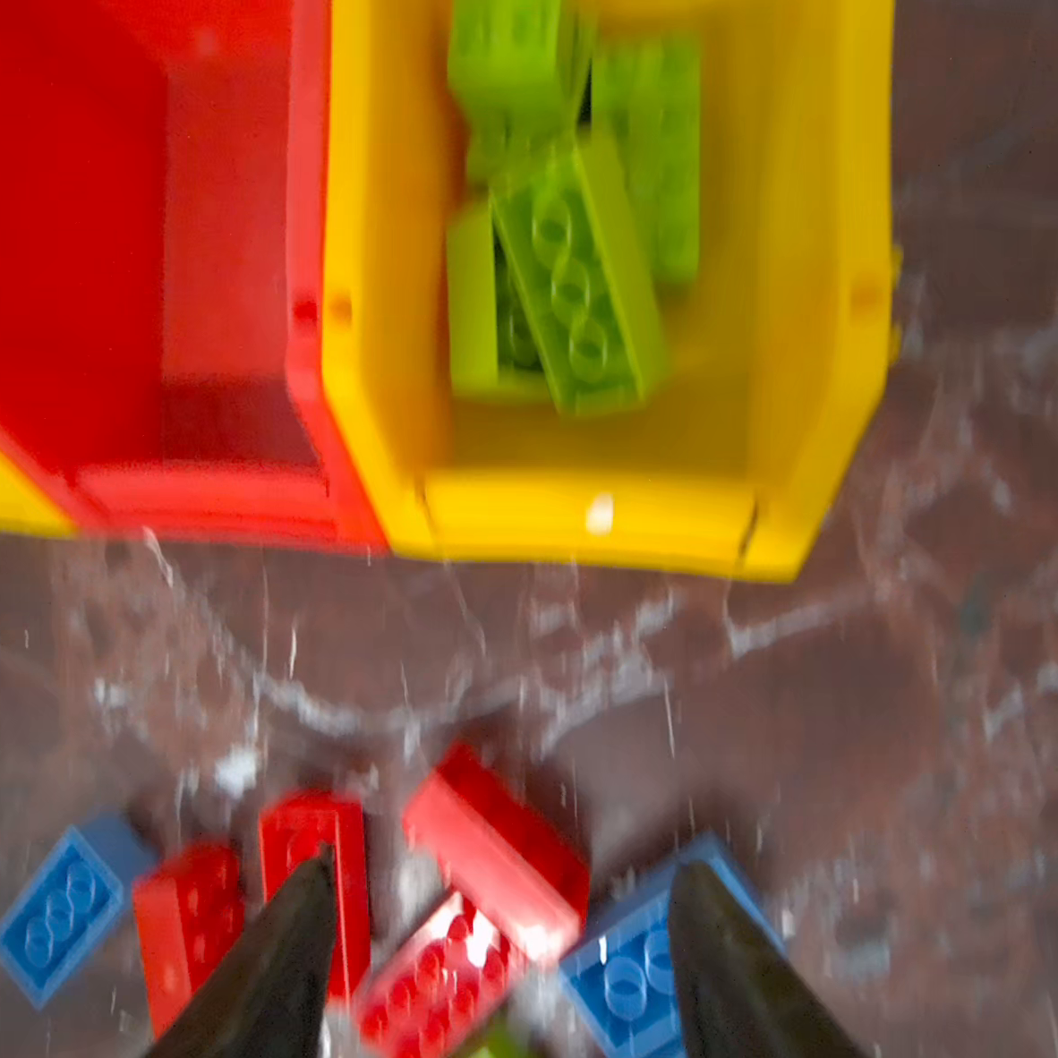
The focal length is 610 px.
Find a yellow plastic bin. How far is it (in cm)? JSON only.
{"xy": [794, 300], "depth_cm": 15.0}
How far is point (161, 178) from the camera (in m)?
0.234
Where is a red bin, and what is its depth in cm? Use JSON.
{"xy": [125, 121], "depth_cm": 21.7}
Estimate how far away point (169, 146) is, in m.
0.236
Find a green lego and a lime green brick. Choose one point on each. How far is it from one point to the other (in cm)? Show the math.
Green lego: pixel (560, 203), depth: about 16.4 cm
Lime green brick: pixel (644, 72), depth: about 17.8 cm
Gap in the image plane: about 5.1 cm
Depth gap = 17.8 - 16.4 = 1.4 cm
Distance = sqrt(gap in the image plane^2 + depth gap^2) = sqrt(5.1^2 + 1.4^2) = 5.3 cm
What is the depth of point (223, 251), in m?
0.233
